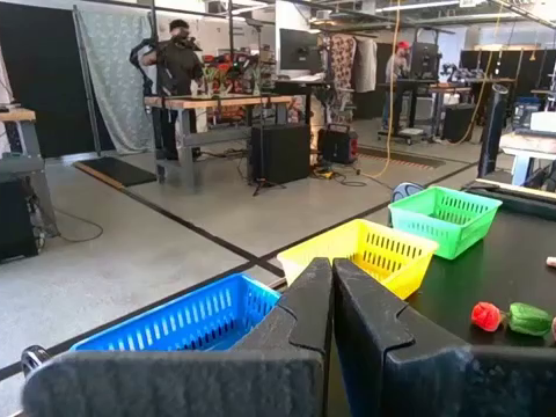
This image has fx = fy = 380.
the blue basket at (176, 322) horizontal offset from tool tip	11.4 cm left
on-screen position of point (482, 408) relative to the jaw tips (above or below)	below
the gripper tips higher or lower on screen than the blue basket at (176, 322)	higher
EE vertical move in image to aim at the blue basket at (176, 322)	down
